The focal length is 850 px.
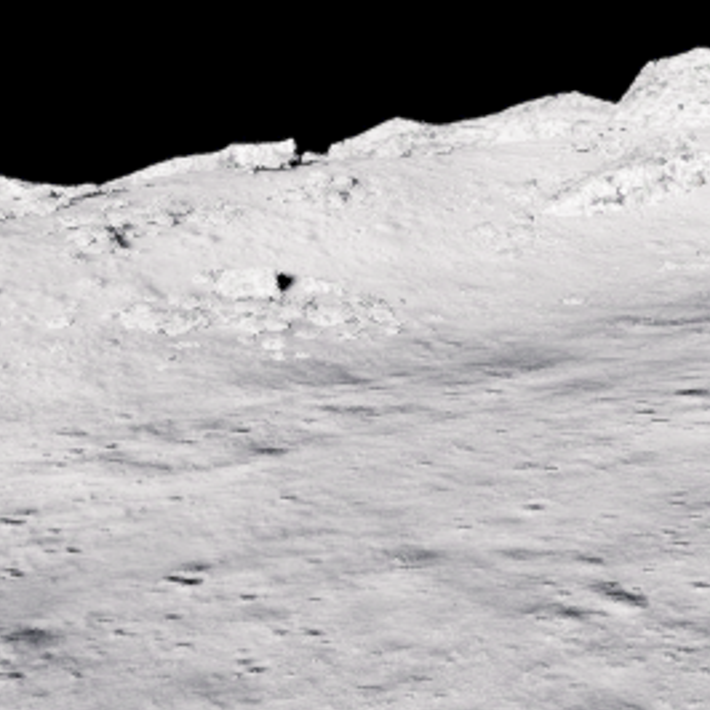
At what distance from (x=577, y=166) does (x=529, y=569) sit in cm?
4259

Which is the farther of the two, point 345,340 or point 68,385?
point 345,340

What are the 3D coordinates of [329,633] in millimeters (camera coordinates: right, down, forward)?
(-310, 4480, 13979)

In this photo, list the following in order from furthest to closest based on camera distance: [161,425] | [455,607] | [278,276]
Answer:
[278,276] → [161,425] → [455,607]

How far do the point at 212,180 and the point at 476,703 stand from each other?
1767 inches

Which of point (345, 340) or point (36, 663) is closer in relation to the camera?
point (36, 663)

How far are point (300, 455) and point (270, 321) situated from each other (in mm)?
12626

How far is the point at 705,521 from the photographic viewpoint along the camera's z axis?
15179 millimetres

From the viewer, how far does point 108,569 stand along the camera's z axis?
17706 mm

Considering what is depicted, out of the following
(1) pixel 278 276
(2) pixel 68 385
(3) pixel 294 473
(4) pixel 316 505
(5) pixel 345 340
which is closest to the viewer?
(4) pixel 316 505

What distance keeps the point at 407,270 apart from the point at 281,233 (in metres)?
7.49

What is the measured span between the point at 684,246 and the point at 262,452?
27.2 m

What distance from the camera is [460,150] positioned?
59.9 metres

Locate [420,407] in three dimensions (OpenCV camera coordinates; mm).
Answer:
(2034, 1519, 24903)

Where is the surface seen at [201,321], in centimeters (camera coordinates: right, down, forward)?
(-552, -125, 3451)

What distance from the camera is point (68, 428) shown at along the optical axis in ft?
91.1

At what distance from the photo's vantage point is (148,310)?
35.4 m

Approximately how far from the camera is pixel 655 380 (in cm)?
2357

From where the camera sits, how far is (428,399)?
83.8 feet

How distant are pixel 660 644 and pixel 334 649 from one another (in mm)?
5012

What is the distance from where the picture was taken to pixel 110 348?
33189mm

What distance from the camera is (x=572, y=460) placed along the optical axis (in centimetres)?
1894

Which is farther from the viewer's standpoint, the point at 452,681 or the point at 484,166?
the point at 484,166
